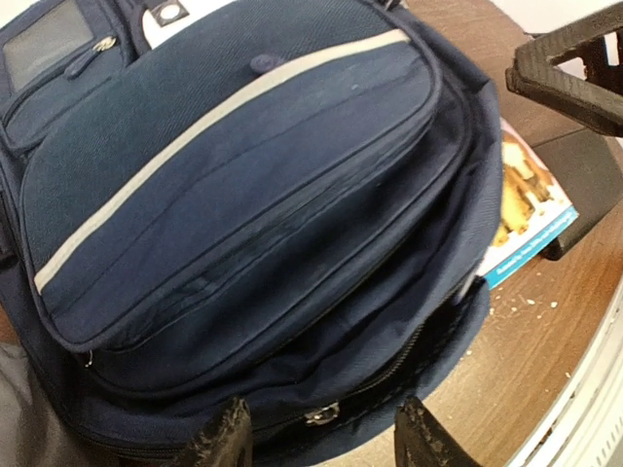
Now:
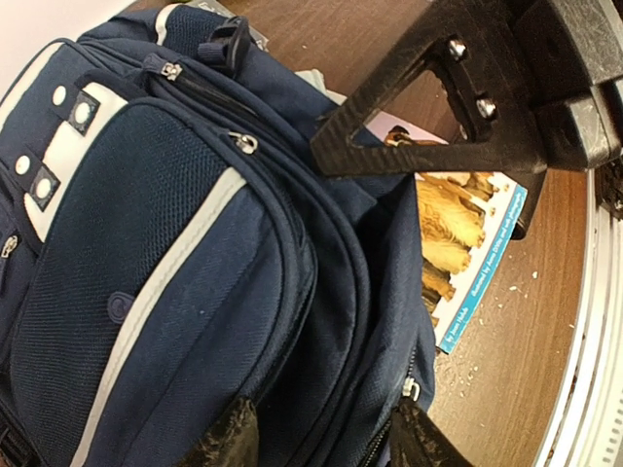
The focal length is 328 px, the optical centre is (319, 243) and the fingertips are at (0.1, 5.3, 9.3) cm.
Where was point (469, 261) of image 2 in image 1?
[506, 241]
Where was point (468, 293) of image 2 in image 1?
[494, 268]
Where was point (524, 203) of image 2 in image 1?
[570, 224]
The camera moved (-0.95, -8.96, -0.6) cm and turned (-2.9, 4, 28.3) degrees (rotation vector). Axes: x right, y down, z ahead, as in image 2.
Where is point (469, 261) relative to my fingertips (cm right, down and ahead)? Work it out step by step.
Same point in image 1: (506, 241)
Lens distortion: too large to triangulate
Depth ~ 23.4 cm
Right of the camera ~ 11.5 cm
Down from the camera ~ 1.4 cm
From the fingertips = (right, down, depth) - fingertips = (11.5, 1.4, 23.4) - (0.1, 5.3, 9.3) = (11.4, -3.9, 14.1) cm
Between the fingers? no
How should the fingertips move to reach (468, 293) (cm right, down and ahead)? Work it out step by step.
Same point in image 1: (494, 268)
Lens distortion: too large to triangulate
Depth ~ 23.0 cm
Right of the camera ~ 11.3 cm
Down from the camera ~ 3.8 cm
From the fingertips = (right, down, depth) - fingertips = (11.3, 3.8, 23.0) - (0.1, 5.3, 9.3) = (11.2, -1.5, 13.7) cm
Between the fingers? no
